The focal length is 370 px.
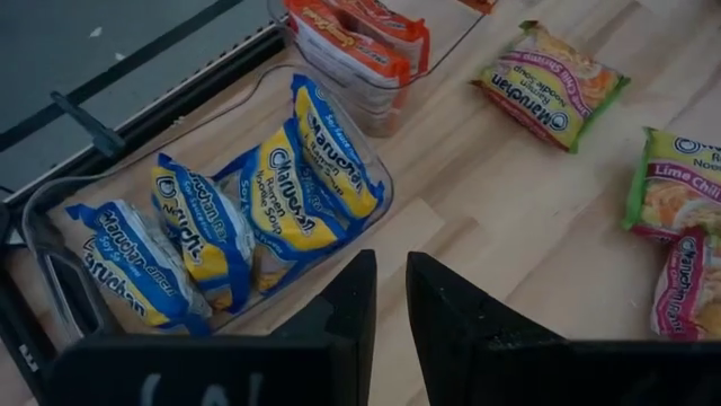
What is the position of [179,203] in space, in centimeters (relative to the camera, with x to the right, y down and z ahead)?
(-14.4, -0.2, 28.5)

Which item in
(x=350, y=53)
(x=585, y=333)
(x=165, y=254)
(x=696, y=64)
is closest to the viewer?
(x=165, y=254)

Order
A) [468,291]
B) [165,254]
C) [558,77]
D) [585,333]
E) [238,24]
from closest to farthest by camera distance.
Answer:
[468,291], [165,254], [585,333], [558,77], [238,24]

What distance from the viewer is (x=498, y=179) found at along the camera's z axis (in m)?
0.403

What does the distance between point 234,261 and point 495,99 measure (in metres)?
0.337

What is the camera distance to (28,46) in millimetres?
1439

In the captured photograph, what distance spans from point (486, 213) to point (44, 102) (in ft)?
5.599

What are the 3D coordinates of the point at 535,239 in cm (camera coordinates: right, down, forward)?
(18.1, 3.5, 38.1)

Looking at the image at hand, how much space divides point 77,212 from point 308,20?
24.7cm

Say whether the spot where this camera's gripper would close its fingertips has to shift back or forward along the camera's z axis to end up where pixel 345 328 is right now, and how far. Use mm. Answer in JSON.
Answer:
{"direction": "back", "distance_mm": 48}

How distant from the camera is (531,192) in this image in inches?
15.69

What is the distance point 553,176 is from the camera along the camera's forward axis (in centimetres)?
40.5

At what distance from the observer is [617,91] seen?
0.408m

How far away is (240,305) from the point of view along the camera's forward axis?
0.331 meters

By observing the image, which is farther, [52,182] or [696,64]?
[696,64]

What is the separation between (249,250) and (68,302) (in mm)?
197

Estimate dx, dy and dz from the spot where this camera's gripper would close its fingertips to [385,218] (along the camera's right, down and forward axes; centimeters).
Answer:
(1.4, -0.7, 27.6)

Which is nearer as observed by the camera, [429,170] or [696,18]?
[429,170]

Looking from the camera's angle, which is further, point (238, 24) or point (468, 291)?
point (238, 24)

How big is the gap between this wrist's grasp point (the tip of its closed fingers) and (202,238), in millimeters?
221

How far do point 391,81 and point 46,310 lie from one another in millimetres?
385

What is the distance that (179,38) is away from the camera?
1.477 metres

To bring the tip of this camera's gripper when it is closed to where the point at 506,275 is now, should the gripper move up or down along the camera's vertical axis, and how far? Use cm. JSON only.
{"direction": "down", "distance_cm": 5.1}

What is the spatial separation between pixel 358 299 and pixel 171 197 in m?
0.271

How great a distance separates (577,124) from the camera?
0.397 metres

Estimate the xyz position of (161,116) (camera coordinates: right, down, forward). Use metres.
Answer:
(-0.224, -0.100, 0.404)

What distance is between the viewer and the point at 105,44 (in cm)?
145.6
